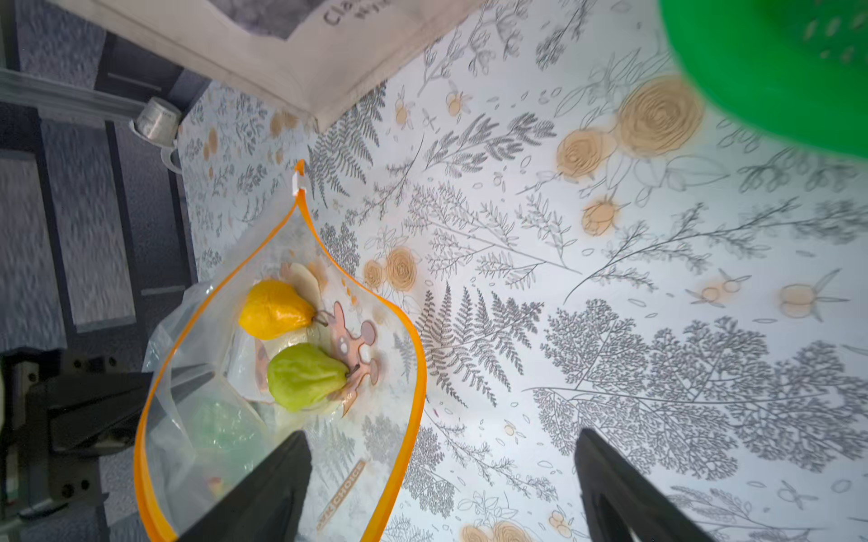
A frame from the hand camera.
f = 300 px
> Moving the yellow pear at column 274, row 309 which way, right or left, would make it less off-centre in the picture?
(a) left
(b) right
(b)
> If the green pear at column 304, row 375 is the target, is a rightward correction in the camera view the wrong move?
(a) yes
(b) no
(a)
